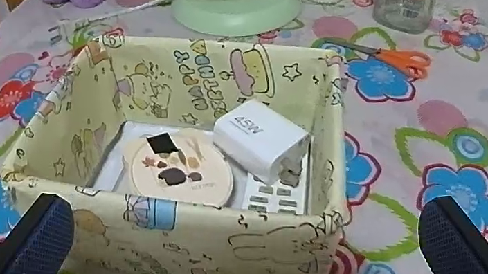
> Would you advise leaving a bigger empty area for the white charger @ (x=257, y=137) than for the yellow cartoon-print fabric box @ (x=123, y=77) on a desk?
no
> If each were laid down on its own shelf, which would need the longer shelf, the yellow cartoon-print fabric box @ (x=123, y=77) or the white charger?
the yellow cartoon-print fabric box
